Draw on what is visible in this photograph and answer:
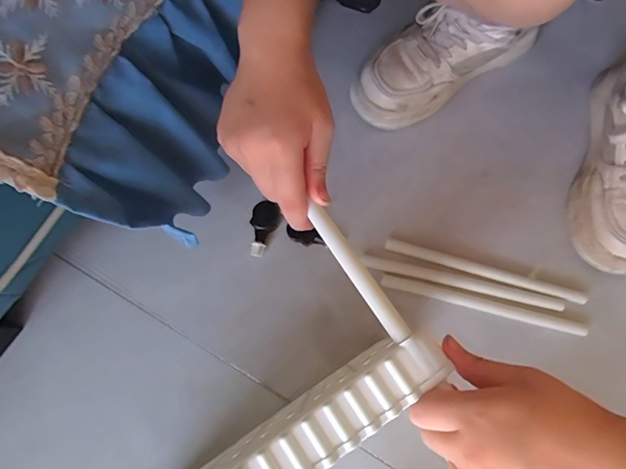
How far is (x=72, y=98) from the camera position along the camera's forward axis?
29.8 centimetres

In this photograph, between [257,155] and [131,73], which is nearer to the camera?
[257,155]

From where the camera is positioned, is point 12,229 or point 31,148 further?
point 12,229

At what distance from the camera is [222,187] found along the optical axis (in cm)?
46.8

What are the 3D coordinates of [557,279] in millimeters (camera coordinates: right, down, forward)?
(278, 51, 444)

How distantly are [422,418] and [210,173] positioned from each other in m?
0.314

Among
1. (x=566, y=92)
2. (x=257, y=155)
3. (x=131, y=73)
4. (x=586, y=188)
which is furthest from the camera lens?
(x=566, y=92)

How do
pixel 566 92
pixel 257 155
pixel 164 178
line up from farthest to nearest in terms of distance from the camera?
pixel 566 92, pixel 164 178, pixel 257 155

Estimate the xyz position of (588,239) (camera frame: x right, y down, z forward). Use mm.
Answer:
(297, 6, 419)

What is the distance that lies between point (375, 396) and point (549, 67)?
0.503 metres

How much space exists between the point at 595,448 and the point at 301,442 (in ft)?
0.511

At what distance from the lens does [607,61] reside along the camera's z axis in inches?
19.84

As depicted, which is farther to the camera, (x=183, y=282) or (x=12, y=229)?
(x=183, y=282)

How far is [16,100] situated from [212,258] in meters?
0.240

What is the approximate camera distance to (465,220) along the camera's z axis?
1.548ft

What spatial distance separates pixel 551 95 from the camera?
51.9cm

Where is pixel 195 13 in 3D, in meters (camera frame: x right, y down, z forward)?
(-0.100, -0.191, 0.363)

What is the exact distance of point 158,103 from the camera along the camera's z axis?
35.6 cm

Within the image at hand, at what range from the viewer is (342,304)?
1.533 feet

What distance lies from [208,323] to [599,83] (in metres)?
0.556

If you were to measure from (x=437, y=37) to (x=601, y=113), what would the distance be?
21.9 centimetres

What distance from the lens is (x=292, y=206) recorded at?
0.283 meters

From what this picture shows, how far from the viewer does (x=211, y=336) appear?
460 millimetres
